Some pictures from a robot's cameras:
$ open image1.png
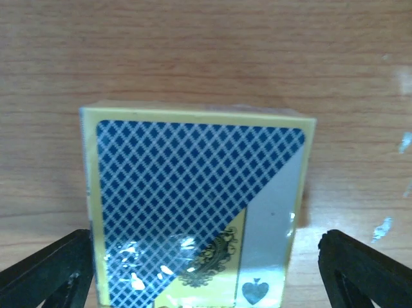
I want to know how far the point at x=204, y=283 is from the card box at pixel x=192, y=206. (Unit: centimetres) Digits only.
2.9
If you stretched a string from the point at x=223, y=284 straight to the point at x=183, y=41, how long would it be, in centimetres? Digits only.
8.2
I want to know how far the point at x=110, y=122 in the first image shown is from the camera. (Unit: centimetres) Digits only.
6.8
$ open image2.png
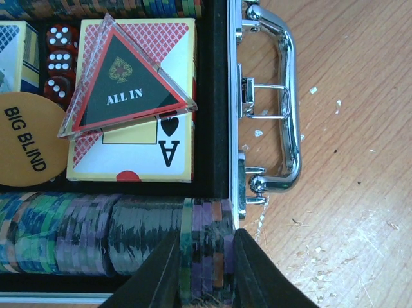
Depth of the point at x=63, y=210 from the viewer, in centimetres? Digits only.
11.6
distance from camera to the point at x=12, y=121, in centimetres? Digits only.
12.5
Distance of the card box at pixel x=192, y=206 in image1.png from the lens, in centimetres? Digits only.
7.6
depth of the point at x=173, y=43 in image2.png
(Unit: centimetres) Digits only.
13.5
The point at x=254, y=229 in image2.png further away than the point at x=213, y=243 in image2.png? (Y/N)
Y
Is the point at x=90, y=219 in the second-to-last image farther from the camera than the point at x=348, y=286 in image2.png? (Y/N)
N
